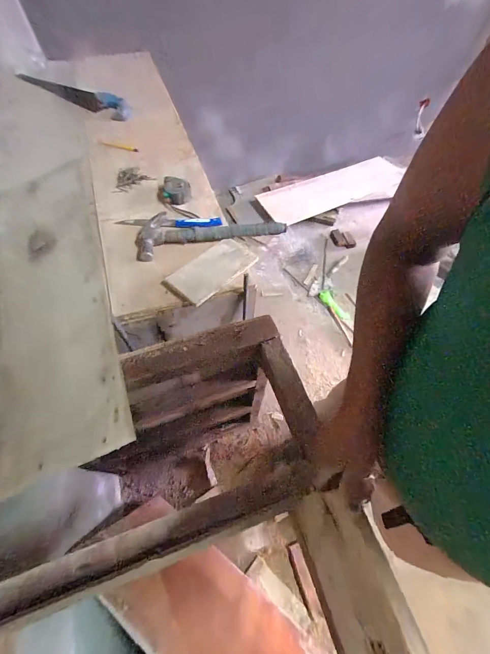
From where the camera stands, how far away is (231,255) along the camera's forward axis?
65.9cm

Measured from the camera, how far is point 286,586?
38.75 inches

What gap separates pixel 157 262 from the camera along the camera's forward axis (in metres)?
0.66

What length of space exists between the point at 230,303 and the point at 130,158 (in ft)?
1.87

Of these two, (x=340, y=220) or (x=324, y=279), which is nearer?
(x=324, y=279)

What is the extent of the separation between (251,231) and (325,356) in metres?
0.88

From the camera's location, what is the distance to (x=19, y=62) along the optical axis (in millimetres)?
1142

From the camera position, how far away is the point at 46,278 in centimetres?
57.8

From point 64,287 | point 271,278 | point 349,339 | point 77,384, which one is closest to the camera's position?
point 77,384

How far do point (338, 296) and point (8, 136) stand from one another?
153.1cm

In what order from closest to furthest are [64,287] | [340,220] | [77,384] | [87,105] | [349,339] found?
[77,384] → [64,287] → [87,105] → [349,339] → [340,220]

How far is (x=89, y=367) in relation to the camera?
482mm

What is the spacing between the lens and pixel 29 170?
41.60 inches

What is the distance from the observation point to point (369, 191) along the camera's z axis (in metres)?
1.97

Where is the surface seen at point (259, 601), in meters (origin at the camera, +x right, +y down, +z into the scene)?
(0.047, 0.868, 0.924)

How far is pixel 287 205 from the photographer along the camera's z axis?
179.8 centimetres

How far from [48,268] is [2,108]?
2.755ft

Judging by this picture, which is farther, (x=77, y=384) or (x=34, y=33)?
(x=34, y=33)

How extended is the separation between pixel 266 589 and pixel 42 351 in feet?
3.36

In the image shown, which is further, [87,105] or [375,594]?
[87,105]

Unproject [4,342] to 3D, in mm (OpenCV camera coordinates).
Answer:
(-440, 28, 534)

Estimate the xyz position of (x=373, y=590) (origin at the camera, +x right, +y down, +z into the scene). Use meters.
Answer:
(0.153, 0.314, 0.348)

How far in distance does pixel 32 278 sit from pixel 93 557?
49.7 cm
